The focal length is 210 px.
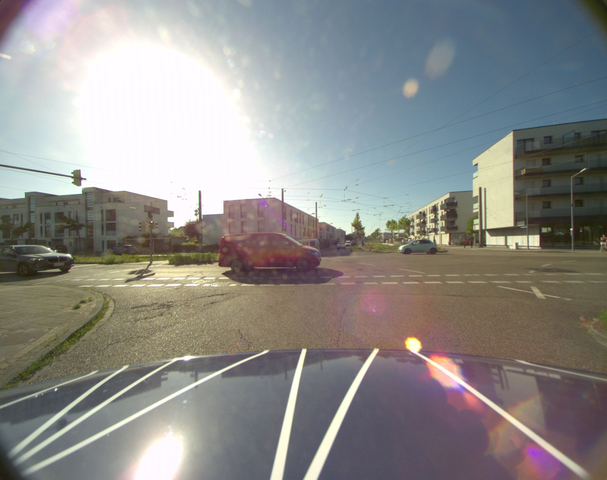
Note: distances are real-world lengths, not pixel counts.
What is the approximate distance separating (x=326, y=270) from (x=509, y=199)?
1389 inches

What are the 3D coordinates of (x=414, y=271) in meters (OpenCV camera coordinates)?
(5.04, 1.35, 9.80)

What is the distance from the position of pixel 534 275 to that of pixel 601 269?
398 cm

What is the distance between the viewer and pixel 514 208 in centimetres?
2956

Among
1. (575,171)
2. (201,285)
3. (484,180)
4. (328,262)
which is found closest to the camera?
(201,285)

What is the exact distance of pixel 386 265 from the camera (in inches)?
470

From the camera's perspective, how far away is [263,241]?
10.3 metres

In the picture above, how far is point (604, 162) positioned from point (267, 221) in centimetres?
4540

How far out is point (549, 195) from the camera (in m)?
27.0

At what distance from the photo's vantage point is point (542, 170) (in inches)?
1067

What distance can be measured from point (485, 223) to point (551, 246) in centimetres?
978

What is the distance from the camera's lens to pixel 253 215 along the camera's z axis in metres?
36.7

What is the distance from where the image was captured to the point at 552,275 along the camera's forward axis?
7.98 metres

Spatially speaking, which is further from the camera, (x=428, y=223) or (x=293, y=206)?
(x=428, y=223)

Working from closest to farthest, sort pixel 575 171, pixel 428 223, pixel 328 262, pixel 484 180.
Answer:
1. pixel 328 262
2. pixel 575 171
3. pixel 484 180
4. pixel 428 223

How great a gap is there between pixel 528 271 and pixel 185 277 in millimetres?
14840

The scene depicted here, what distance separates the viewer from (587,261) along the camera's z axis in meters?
11.5

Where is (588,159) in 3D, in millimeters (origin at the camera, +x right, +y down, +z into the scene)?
(36168, -10508, 27162)

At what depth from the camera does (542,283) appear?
6830 mm

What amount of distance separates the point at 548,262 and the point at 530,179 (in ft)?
87.2

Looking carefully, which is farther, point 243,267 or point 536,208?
point 536,208

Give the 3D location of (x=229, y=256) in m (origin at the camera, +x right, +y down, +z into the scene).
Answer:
(-3.68, 0.68, 10.37)

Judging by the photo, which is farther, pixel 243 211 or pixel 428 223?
pixel 428 223
